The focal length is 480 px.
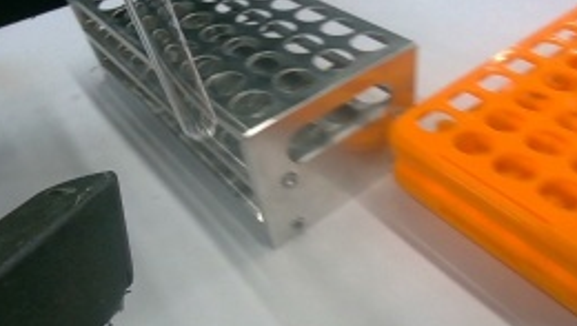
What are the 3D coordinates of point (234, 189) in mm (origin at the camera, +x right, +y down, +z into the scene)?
(-28, 14, 254)

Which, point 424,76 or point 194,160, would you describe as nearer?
point 194,160

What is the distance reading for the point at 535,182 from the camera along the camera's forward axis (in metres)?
0.187

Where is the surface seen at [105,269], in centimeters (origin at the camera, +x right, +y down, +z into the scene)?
(-2.9, 1.7, 7.8)

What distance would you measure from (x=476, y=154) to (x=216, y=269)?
137 millimetres

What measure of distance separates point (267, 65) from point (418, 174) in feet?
0.295

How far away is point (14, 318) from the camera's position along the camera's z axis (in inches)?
2.43

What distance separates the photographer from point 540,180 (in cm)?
18.7

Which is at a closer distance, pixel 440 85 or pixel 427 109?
pixel 427 109

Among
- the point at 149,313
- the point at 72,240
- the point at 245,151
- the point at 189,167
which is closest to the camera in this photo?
the point at 72,240

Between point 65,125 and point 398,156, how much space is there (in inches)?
9.79

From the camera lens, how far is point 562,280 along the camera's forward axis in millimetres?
178

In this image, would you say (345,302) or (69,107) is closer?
(345,302)

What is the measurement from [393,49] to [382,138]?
0.047 m

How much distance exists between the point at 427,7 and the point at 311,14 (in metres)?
0.188

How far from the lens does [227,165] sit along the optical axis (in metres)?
0.240

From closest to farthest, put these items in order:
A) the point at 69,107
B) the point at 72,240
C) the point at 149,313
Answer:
the point at 72,240
the point at 149,313
the point at 69,107

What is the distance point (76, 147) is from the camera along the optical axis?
1.106 ft

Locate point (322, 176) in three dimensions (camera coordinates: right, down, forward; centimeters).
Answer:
(1.8, 0.7, 23.9)

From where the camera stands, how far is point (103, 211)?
0.076m

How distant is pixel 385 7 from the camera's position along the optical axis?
1.407 feet

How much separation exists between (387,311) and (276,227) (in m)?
0.067

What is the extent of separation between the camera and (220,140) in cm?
22.9
